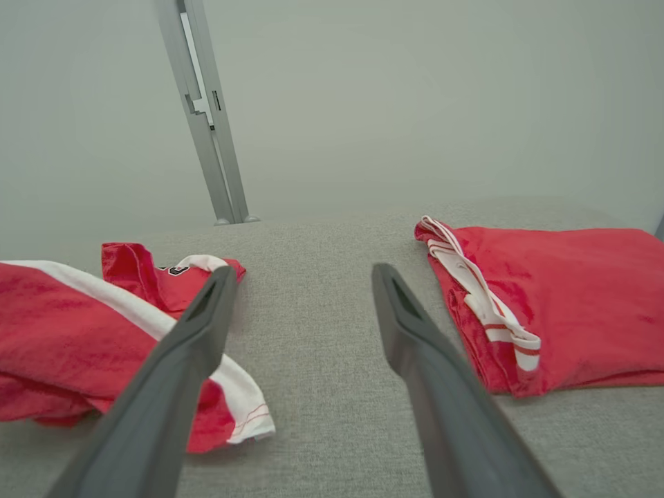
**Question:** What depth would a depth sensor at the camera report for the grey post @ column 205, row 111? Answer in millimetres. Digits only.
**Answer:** 630

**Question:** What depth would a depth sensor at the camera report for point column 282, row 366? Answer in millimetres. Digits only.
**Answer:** 232

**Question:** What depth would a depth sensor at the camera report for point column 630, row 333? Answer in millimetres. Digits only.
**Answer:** 225

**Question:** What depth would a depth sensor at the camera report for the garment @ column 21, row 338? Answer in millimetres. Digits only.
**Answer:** 153

